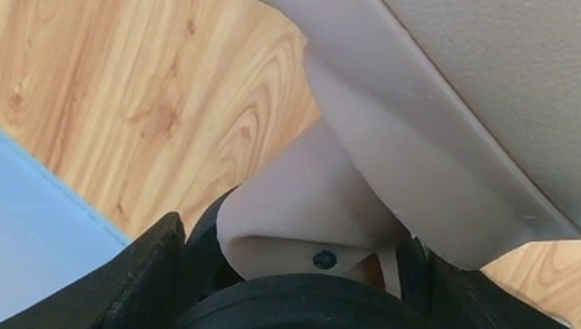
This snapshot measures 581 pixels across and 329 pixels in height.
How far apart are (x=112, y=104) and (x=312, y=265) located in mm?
376

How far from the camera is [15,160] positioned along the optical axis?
0.580 metres

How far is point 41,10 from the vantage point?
472 millimetres

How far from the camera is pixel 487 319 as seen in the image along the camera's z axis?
0.094 metres

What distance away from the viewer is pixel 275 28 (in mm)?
391

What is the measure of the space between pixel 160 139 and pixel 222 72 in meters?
0.075

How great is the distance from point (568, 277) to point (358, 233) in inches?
11.01

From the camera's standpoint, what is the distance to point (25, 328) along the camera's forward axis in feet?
0.286

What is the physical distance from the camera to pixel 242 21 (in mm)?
400

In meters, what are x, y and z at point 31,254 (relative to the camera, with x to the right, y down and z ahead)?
(-0.207, 0.072, 0.512)

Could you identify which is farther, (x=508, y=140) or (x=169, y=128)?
(x=169, y=128)

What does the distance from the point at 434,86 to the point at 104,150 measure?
16.87 inches

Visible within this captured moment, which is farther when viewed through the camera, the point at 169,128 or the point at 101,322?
the point at 169,128

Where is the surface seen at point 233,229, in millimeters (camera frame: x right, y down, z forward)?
(-11, 13, 123)

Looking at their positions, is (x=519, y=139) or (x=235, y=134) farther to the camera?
(x=235, y=134)

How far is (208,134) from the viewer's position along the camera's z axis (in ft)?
1.428

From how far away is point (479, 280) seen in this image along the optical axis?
0.369 ft

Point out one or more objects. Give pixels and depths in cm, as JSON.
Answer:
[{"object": "pink fork", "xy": [309, 223], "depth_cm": 11.8}]
